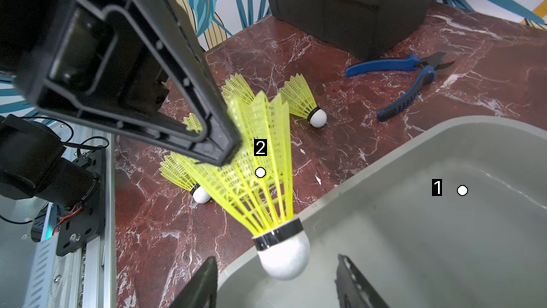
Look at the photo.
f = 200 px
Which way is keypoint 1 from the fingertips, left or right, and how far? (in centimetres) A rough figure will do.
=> right by 20 centimeters
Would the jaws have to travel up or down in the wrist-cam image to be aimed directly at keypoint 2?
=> up
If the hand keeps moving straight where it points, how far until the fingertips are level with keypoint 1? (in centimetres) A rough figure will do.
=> 12 centimeters
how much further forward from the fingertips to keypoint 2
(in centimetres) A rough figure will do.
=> 2 centimeters
